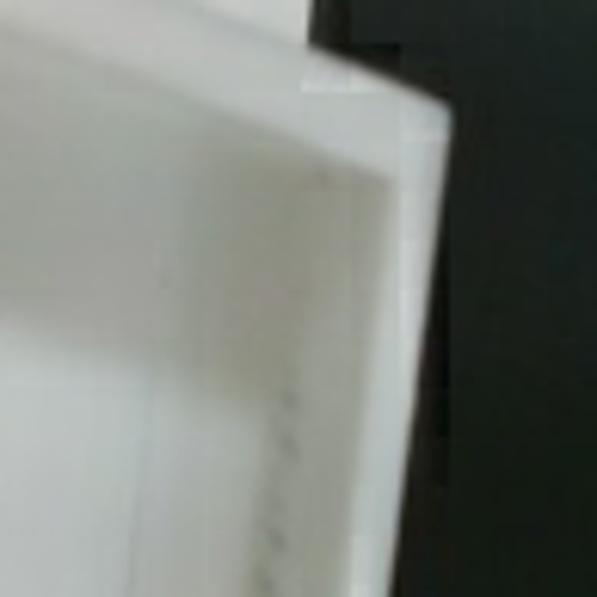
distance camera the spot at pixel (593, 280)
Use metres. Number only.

0.234

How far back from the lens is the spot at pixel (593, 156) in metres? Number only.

0.232

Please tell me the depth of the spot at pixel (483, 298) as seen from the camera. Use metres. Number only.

0.224

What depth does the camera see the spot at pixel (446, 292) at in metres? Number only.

0.221

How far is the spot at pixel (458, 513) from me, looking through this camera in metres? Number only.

0.224

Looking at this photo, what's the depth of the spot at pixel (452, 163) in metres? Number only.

0.220

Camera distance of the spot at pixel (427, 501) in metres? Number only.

0.222

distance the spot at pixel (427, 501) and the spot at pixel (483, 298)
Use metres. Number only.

0.028

